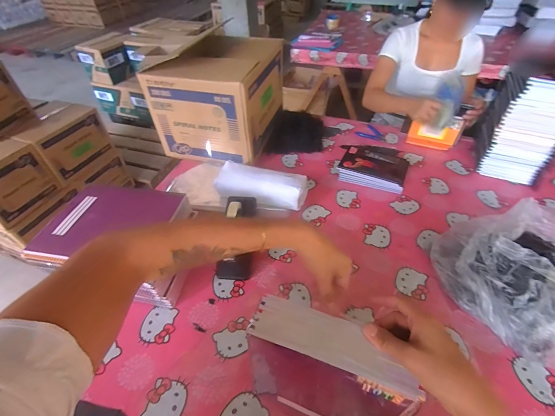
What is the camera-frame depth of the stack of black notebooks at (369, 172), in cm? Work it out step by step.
Opposite edges: (341, 159), (406, 174)
True size across the view: about 22.4 cm
Size in pixels = sqrt((406 - 341)^2 + (174 - 159)^2) = 67 px
Focal length: about 280 px
Distance = focal length * true size / size in pixels = 280 * 22.4 / 67 = 93.6 cm
